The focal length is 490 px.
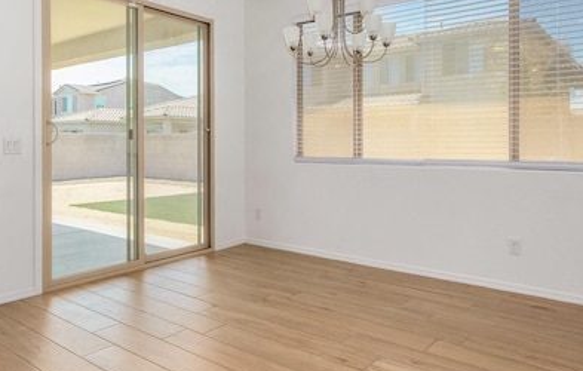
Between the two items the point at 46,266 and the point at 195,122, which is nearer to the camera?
the point at 46,266

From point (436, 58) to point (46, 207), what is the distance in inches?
127

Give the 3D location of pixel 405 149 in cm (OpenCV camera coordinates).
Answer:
(98, -31, 412)

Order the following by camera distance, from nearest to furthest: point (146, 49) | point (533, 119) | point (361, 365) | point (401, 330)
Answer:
1. point (361, 365)
2. point (401, 330)
3. point (533, 119)
4. point (146, 49)

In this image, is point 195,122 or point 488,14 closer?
point 488,14

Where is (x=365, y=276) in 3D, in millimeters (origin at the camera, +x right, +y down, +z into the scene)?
(620, 758, 4037)

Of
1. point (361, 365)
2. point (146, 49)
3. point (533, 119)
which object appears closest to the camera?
point (361, 365)

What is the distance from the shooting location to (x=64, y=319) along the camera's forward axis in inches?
120

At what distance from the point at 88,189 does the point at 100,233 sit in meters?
0.39

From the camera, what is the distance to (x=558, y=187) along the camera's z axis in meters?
3.36

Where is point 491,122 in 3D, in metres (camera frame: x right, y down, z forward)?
(1.53, -0.48, 3.67)

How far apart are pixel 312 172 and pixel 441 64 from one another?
157 cm

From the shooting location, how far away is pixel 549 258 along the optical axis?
3422 millimetres

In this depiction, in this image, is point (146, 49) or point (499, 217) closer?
point (499, 217)

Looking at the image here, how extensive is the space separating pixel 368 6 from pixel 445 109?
4.83 ft

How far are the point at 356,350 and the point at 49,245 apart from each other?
96.4 inches

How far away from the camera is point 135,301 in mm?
3396

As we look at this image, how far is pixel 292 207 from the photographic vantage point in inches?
193

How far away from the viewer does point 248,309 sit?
3.25 metres

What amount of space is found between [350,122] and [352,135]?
127 mm

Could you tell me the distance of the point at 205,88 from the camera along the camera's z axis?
4.90 m

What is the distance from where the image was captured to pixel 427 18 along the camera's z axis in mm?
3946

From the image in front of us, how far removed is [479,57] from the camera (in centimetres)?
369
